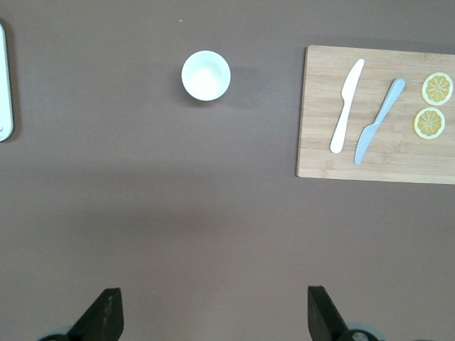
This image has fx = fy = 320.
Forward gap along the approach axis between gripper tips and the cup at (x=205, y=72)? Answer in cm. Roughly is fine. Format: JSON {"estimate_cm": 38}
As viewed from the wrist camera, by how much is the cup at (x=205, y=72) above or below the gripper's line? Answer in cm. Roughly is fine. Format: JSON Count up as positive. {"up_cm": 19}
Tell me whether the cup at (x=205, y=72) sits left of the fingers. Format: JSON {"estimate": true}
